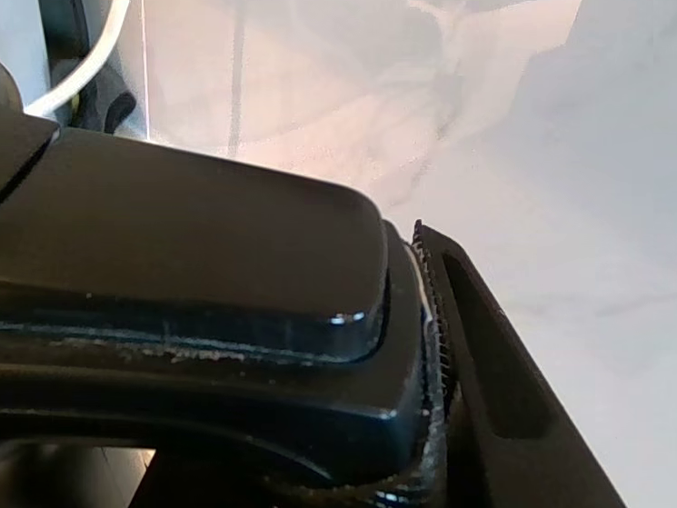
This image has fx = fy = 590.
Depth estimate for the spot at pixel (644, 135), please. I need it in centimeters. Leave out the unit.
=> 19.8
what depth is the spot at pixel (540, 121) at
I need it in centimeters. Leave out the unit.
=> 22.2
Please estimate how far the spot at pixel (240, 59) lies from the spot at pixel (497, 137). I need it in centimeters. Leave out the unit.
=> 16.8
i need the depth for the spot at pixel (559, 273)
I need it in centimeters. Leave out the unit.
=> 24.0
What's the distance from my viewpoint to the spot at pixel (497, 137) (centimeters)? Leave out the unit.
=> 23.7
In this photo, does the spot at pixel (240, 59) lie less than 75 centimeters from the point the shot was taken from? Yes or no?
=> yes
